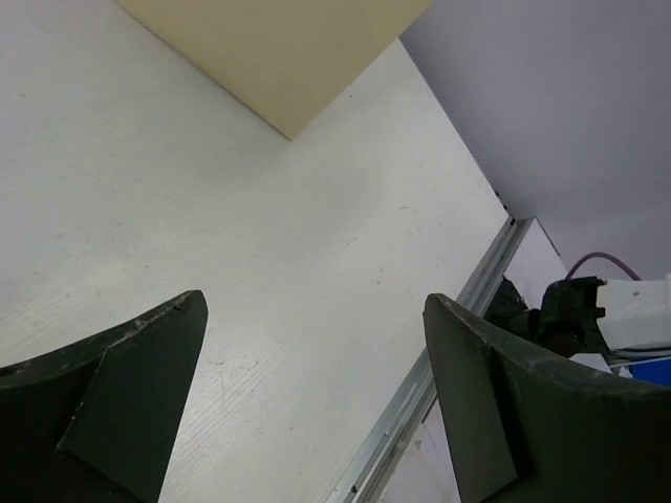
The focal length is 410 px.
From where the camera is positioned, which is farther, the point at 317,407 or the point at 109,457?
the point at 317,407

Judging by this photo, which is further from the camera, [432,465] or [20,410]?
[432,465]

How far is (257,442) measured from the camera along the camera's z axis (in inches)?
13.32

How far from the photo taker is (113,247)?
314mm

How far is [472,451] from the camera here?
101 mm

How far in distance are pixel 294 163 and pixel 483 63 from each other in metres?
0.416

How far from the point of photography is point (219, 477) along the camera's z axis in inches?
12.32

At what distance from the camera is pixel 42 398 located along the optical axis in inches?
2.64

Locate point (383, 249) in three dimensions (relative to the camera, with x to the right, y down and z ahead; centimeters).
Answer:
(6.7, -0.7, 49.4)

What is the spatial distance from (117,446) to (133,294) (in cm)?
24.4

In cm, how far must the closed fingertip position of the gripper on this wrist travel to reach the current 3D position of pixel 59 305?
22.4

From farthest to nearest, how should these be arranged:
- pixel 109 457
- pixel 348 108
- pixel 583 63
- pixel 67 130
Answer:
pixel 583 63, pixel 348 108, pixel 67 130, pixel 109 457

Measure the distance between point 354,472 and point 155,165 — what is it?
1.093 ft

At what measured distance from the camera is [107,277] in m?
0.305

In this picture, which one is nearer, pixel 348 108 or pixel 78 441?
pixel 78 441

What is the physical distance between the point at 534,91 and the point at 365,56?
426 millimetres

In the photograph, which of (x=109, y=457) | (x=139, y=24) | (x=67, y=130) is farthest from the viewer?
(x=139, y=24)

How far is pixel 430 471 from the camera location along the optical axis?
0.438 m

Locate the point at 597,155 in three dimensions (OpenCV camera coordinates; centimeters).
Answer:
(42.8, -15.9, 64.7)

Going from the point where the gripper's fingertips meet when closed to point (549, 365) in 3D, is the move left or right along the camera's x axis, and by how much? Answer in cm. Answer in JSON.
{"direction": "right", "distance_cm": 4.9}

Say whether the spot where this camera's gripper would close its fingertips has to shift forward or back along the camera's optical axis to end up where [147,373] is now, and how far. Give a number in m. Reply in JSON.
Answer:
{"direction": "back", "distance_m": 0.045}

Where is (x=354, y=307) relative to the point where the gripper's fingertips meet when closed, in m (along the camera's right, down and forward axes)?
(0.035, 0.039, 0.294)

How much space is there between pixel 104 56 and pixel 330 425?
0.386 meters

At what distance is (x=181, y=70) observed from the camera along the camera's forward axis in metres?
0.394

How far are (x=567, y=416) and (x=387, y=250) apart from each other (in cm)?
44.1

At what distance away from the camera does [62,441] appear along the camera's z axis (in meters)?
0.072

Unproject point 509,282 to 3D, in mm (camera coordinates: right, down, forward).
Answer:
(279, 42, 631)
